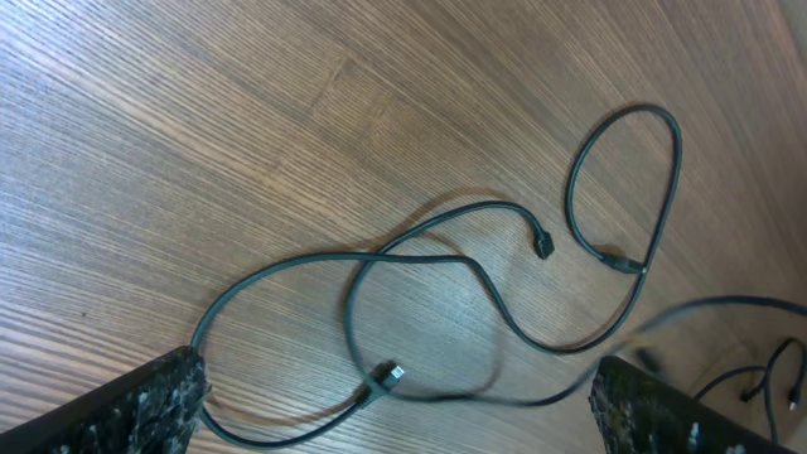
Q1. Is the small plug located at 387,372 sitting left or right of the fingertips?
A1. Left

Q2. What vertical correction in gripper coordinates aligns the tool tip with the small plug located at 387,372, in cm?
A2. Down by 17.9 centimeters

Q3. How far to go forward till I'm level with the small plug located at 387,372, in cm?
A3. About 17.5 centimeters

